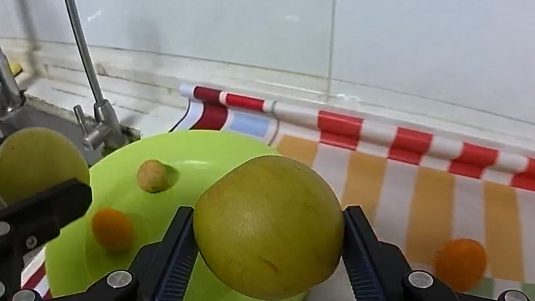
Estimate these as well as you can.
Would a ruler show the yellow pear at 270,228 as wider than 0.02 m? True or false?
true

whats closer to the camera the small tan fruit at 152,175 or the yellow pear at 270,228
the yellow pear

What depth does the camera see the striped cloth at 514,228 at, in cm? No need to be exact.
24 cm

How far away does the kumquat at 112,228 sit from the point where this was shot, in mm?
225 mm

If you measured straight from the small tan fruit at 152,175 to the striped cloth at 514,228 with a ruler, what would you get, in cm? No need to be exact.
32 cm

